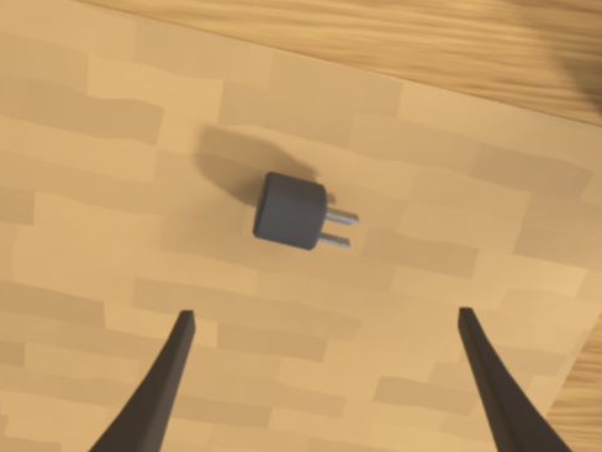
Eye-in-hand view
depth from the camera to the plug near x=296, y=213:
9.5 inches
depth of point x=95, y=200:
10.7 inches
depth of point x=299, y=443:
13.5 inches
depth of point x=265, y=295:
11.6 inches
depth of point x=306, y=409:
13.0 inches
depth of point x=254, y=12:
9.2 inches
